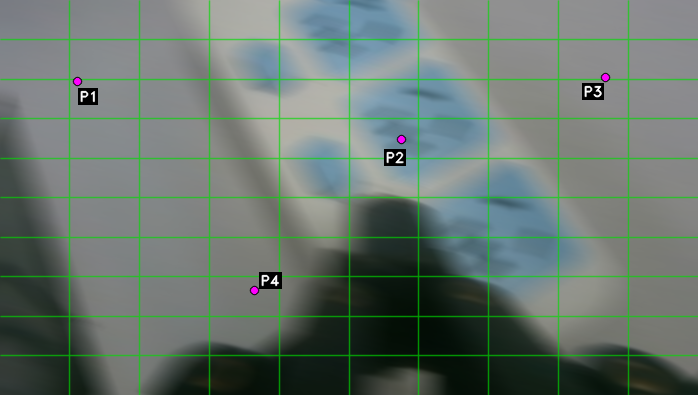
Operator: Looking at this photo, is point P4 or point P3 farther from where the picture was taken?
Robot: point P3
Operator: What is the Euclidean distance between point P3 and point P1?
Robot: approximately 8.5 inches
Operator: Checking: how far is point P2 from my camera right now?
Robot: approximately 4.7 inches
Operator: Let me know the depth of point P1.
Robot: approximately 6.4 inches
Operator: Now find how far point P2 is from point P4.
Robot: approximately 2.8 inches
